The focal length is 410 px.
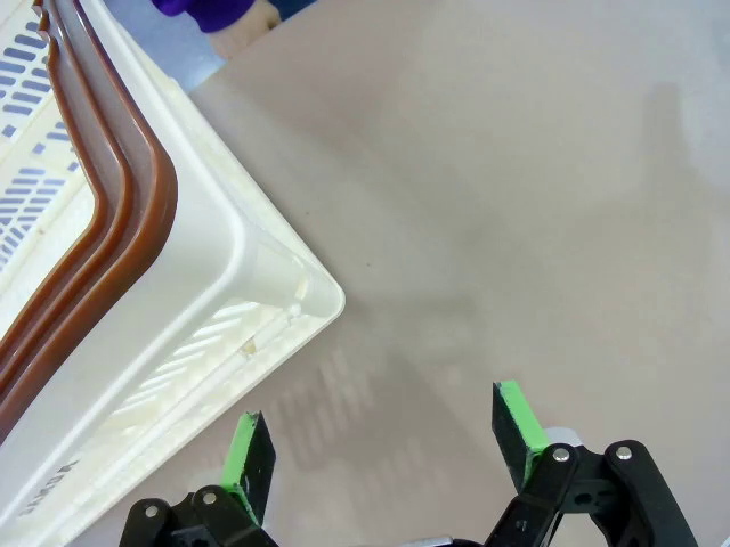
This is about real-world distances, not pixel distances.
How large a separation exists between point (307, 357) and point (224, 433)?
2.99 inches

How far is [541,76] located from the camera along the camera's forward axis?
0.278 meters

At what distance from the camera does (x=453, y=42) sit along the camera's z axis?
286 millimetres

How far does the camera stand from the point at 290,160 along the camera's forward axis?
27.6 cm

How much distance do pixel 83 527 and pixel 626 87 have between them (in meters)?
0.579

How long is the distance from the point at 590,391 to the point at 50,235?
1.482ft

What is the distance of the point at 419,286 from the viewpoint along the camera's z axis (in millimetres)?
257

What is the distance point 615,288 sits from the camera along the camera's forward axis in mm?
249

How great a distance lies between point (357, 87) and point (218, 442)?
26.8cm

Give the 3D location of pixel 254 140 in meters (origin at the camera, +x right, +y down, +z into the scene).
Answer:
(-0.075, -0.102, 0.280)

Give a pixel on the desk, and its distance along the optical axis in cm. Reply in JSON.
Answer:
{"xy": [536, 194], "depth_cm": 26.3}

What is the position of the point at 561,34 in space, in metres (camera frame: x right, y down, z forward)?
(0.176, -0.216, 0.284)

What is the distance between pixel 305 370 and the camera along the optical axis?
25.2cm

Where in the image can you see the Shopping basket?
(172, 301)

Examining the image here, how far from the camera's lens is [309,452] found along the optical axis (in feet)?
0.799

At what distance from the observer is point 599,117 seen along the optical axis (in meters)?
0.270
